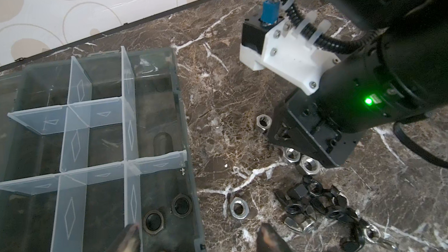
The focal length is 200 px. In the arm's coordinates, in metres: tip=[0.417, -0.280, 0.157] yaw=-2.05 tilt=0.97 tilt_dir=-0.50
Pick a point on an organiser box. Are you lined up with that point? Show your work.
Organiser box: at (193, 191)
Where the gripper would land if it went straight down: (196, 236)
Error right in the picture: about -0.002 m
Error up in the picture: about 0.037 m
Picture right, in the arm's axes = (cos(yaw), sin(yaw)) = (cos(-2.05), sin(-2.05)) = (-0.461, -0.887)
Picture up, in the arm's axes = (-sin(yaw), cos(yaw)) = (0.887, -0.461)
Move = error right * picture right + error up * picture up = -0.002 * (-0.461, -0.887) + 0.037 * (0.887, -0.461) = (0.034, -0.015) m
New position = tip + move = (0.417, -0.280) + (0.034, -0.015) = (0.451, -0.295) m
Distance to move = sqrt(0.034^2 + (-0.015)^2) = 0.037 m
Lined up (within 0.02 m)? 0.037 >= 0.02, so no
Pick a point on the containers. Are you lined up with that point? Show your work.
Containers: at (76, 143)
Where the gripper would land if it went straight down: (196, 236)
Error right in the picture: about -0.138 m
Error up in the picture: about 0.090 m
Picture right, in the arm's axes = (cos(yaw), sin(yaw)) = (cos(-2.05), sin(-2.05)) = (-0.461, -0.887)
Picture up, in the arm's axes = (-sin(yaw), cos(yaw)) = (0.887, -0.461)
Move = error right * picture right + error up * picture up = -0.138 * (-0.461, -0.887) + 0.090 * (0.887, -0.461) = (0.143, 0.081) m
New position = tip + move = (0.417, -0.280) + (0.143, 0.081) = (0.560, -0.199) m
Distance to move = sqrt(0.143^2 + 0.081^2) = 0.164 m
Lined up (within 0.02 m)? 0.164 >= 0.02, so no
